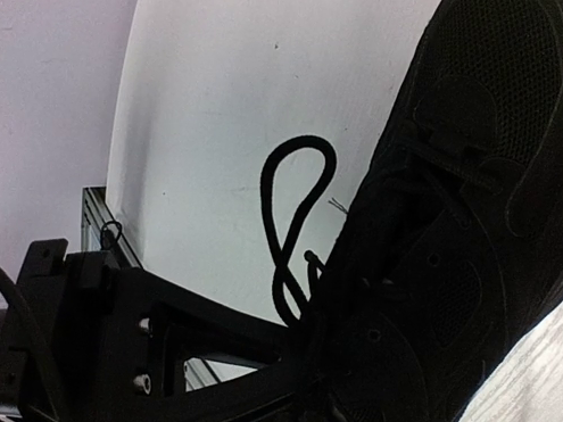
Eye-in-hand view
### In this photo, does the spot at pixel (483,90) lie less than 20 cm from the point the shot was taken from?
yes

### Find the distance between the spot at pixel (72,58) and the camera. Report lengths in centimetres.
48.7 cm

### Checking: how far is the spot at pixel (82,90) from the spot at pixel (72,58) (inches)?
2.1 in

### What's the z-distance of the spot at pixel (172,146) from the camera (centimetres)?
41.8 cm

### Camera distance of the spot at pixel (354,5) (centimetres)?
22.3 cm

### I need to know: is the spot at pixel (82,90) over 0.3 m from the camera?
yes

